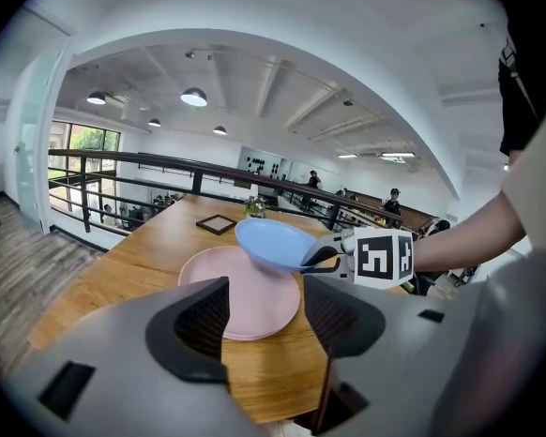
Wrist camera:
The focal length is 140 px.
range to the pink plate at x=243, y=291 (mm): 290
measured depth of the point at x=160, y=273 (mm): 255
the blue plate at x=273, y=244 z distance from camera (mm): 389
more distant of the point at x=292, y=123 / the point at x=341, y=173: point at x=341, y=173
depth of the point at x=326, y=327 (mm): 88
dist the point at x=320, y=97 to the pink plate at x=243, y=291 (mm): 4376
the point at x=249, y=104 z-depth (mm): 3983
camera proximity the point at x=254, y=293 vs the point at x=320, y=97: point at x=254, y=293
